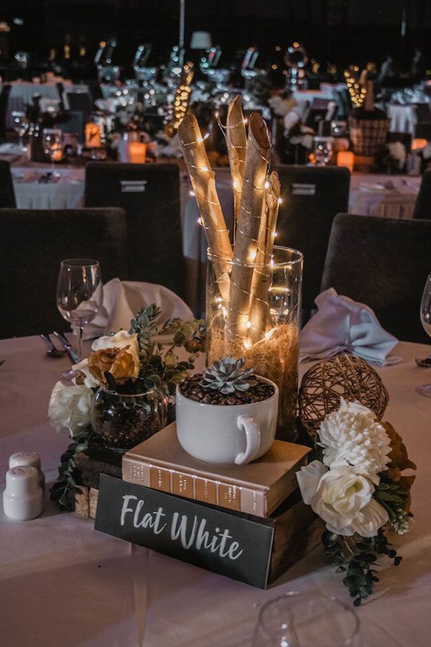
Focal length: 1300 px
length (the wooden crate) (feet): 1
